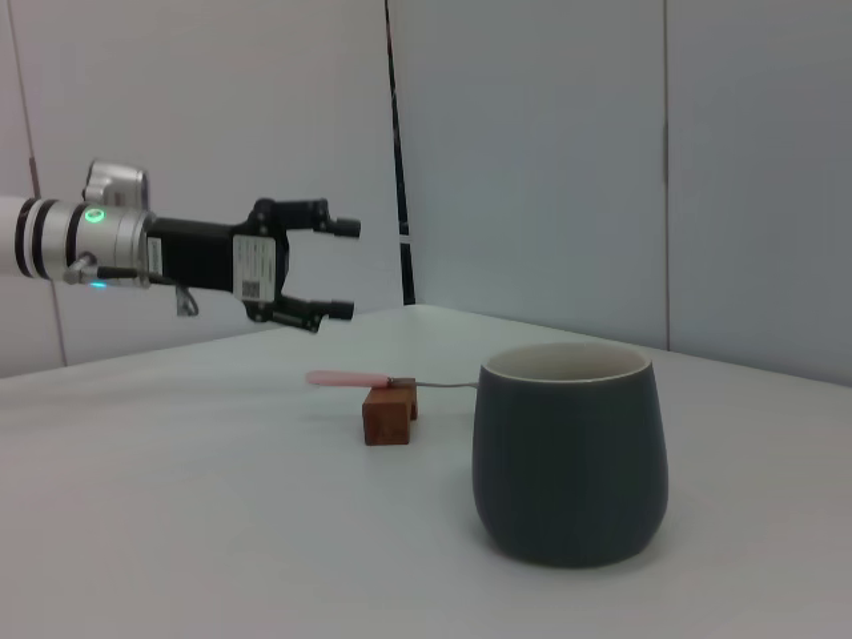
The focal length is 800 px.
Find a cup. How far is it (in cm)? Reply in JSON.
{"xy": [571, 454], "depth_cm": 36.5}
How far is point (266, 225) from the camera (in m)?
0.574
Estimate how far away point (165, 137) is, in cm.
89.7
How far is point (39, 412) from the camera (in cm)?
69.9
